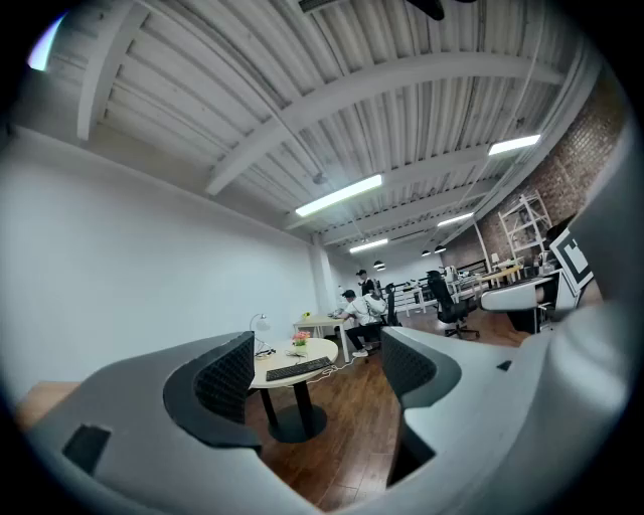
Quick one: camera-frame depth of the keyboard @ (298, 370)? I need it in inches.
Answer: 33.6 inches
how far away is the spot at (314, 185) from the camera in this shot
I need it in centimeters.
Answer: 242.4 centimeters
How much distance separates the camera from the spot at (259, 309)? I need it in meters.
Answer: 2.132 meters
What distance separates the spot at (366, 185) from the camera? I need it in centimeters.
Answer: 171.2 centimeters
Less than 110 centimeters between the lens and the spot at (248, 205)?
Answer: nope
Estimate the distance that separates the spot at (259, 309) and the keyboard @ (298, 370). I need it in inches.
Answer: 59.0 inches
